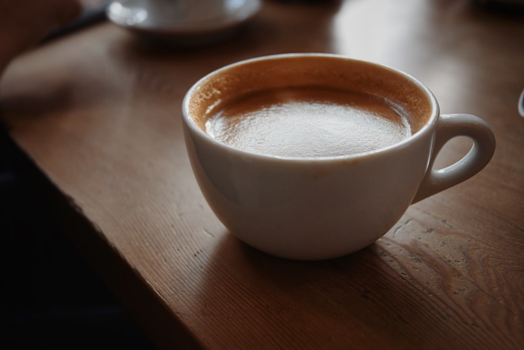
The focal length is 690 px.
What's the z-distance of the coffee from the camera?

11.4 inches

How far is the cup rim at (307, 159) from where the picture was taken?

9.2 inches

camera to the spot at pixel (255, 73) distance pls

12.3 inches

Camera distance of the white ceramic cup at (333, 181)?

9.4 inches

